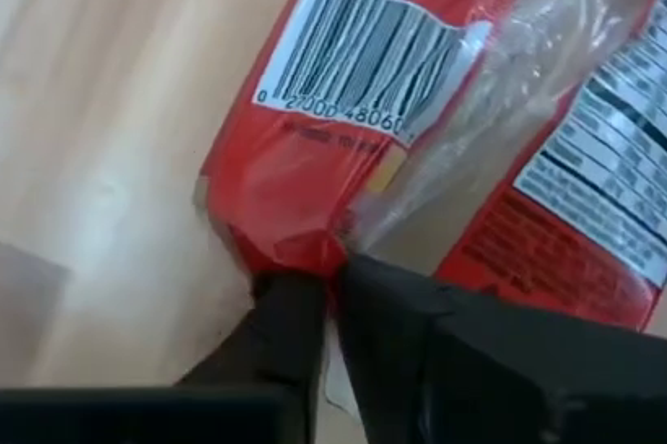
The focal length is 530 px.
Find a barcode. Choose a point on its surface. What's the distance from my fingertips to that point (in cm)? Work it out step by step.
Where the fingertips would meet: pixel (327, 282), depth ≈ 11.0 cm
Barcode: pixel (368, 65), depth ≈ 10.6 cm
Forward = object depth - fingertip depth = 10.6 - 11.0 = -0.4 cm
Right of the fingertips ≈ 0.8 cm
Down from the fingertips ≈ -4.4 cm
Straight-line distance = √(forward² + right² + down²) = √((-0.4)² + 0.8² + (-4.4)²) = 4.5 cm
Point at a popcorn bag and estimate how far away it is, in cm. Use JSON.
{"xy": [430, 143], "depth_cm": 10.7}
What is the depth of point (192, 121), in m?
0.113
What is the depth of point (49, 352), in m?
0.107
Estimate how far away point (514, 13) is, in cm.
10.9
